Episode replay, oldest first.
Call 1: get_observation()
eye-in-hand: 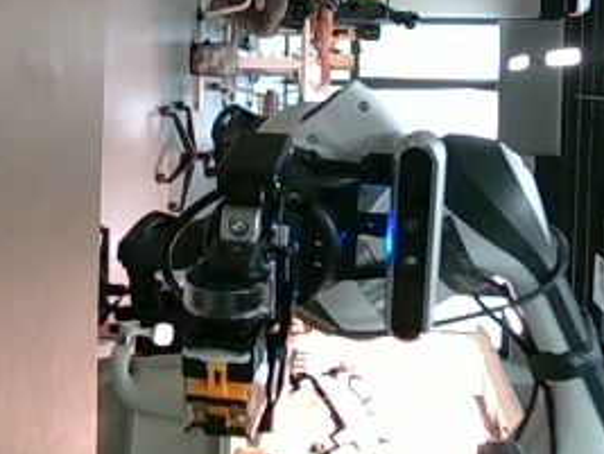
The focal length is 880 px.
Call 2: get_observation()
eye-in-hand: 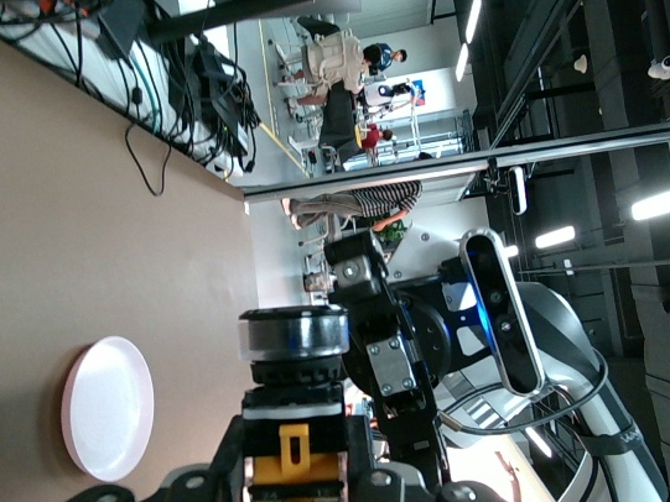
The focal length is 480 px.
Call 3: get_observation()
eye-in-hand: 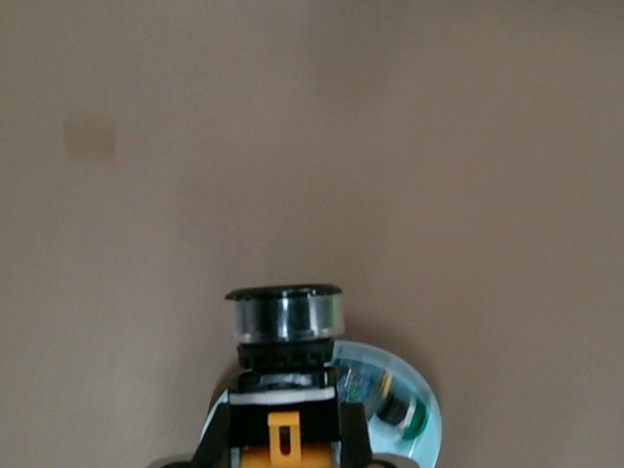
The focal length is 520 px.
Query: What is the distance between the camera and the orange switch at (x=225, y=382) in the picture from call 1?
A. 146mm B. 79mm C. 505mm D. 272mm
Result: C. 505mm
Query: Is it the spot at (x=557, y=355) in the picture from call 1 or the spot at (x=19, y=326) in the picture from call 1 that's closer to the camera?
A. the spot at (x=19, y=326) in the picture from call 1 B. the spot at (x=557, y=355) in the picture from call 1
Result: B. the spot at (x=557, y=355) in the picture from call 1
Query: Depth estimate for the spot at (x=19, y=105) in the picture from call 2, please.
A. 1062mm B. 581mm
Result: B. 581mm
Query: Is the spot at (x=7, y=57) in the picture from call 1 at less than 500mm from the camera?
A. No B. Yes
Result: A. No
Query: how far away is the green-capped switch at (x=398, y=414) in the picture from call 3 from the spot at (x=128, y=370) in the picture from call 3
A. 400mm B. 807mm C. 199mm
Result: C. 199mm
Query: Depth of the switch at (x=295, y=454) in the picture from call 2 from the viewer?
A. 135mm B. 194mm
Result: A. 135mm
